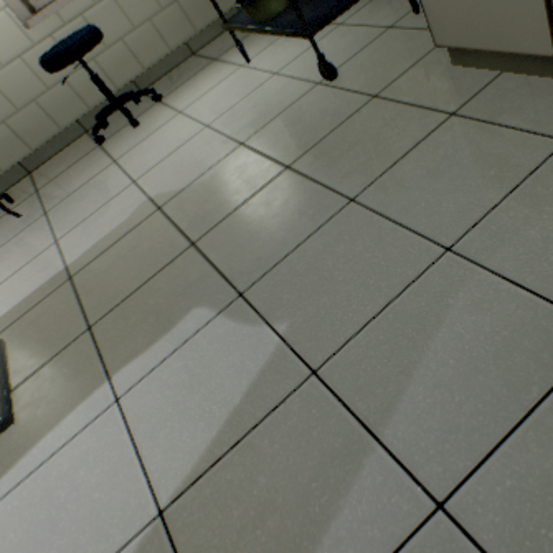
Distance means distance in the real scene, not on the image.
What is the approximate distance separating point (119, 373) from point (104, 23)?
10.2ft

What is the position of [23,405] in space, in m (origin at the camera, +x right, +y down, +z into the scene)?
(-0.86, 0.46, 2.02)

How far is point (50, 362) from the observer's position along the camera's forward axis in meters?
2.13

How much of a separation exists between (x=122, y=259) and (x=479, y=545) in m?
1.92

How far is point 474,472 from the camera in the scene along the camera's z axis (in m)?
0.96

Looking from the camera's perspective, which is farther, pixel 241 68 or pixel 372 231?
pixel 241 68

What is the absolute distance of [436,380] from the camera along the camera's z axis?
1.15m

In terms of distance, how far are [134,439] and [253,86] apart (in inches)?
87.9

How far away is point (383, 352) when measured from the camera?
1292mm

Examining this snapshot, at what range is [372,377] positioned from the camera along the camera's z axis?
1.26 meters

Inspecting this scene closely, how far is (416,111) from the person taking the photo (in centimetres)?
202

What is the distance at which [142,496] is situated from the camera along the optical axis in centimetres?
140

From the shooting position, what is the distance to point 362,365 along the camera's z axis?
130 centimetres

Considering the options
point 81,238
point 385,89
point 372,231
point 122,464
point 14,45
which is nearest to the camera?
point 122,464

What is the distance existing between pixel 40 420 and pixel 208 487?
2.79ft

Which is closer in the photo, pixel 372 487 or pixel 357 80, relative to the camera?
pixel 372 487

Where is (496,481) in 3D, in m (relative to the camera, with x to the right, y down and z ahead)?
(0.42, 0.39, 0.93)

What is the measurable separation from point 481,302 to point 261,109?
76.3 inches

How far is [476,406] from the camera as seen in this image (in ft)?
3.46

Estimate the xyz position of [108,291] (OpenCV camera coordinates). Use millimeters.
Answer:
(-660, 65, 2293)

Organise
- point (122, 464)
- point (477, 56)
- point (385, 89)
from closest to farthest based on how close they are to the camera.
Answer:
point (122, 464)
point (477, 56)
point (385, 89)

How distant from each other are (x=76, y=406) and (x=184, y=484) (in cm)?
64
